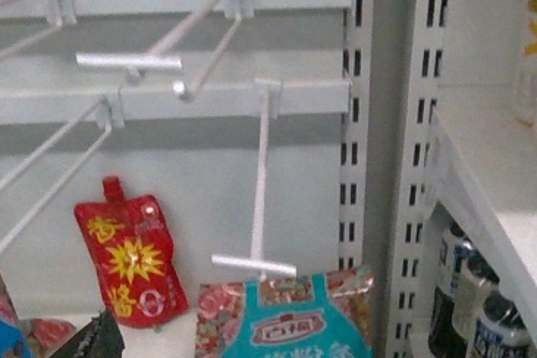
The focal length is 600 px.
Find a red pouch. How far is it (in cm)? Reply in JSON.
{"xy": [125, 231], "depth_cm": 63.5}
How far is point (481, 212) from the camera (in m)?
0.437
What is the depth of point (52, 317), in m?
0.693
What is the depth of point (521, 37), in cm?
53.1
